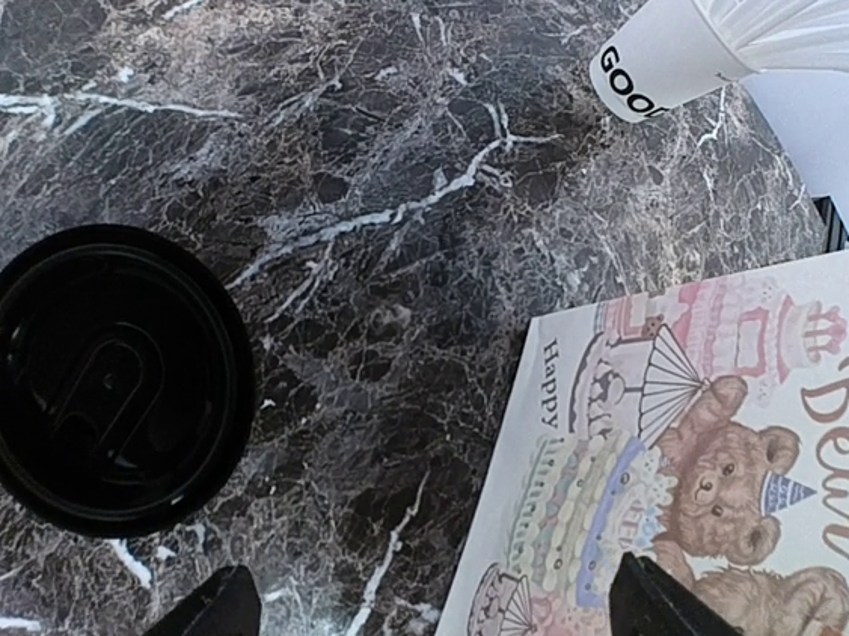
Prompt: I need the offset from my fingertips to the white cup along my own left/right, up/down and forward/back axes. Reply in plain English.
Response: 15.0 centimetres to the right, 12.7 centimetres up and 25.8 centimetres forward from the fingertips.

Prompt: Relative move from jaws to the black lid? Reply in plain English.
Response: 10.0 centimetres to the left, 0.8 centimetres up and 5.3 centimetres forward to reach the black lid.

